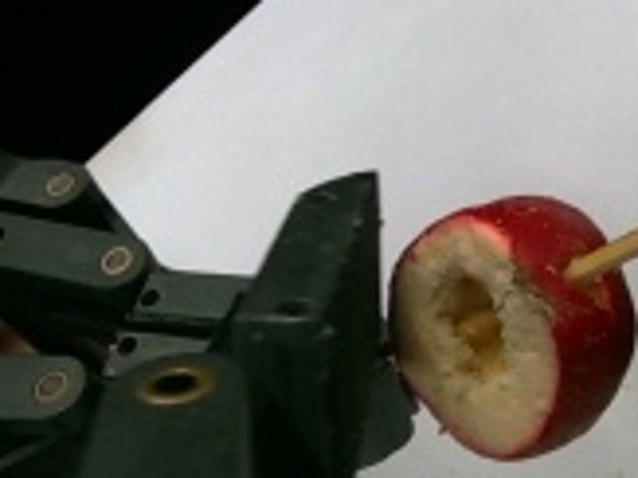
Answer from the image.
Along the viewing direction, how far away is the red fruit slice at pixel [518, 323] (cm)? 9.3
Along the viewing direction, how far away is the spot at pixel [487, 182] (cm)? 25.6
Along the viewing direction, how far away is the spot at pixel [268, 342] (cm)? 7.8
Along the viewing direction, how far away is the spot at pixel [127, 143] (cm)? 46.7
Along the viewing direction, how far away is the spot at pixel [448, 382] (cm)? 10.2
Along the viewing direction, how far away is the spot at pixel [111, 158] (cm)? 47.1
